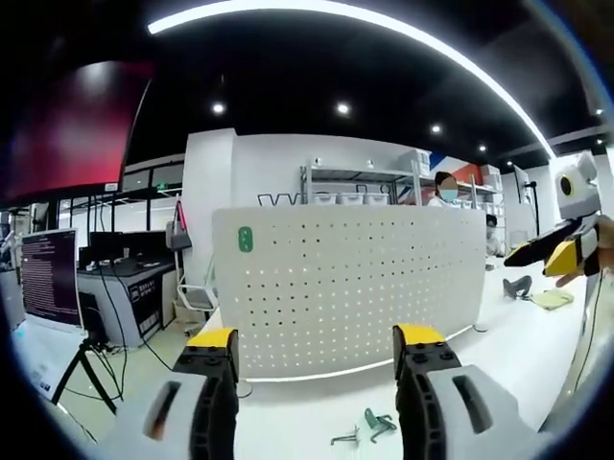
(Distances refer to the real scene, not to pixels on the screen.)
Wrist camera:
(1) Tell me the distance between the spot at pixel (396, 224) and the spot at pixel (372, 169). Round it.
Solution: 221 centimeters
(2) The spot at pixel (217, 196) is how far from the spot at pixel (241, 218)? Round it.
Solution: 234 centimeters
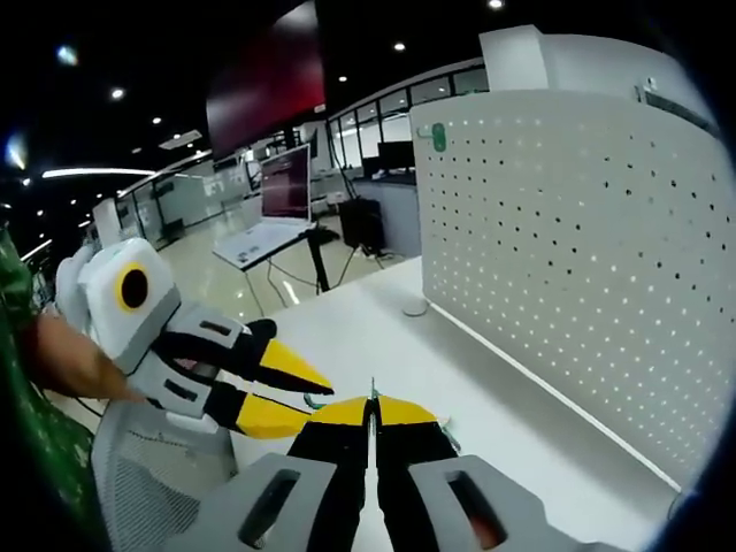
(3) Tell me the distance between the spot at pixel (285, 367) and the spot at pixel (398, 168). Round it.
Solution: 293 centimeters
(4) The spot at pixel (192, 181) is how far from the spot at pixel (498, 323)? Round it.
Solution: 657 centimeters
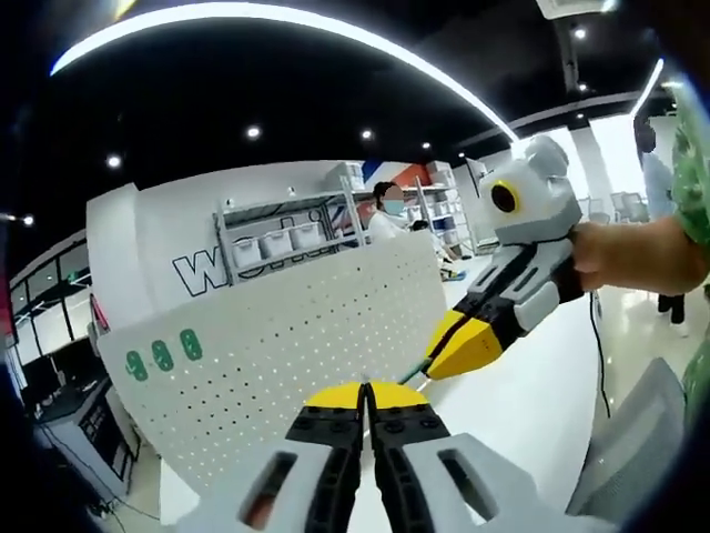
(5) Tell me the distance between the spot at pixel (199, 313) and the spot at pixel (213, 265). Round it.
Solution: 246 centimeters
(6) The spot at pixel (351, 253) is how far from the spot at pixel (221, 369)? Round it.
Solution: 29 centimeters
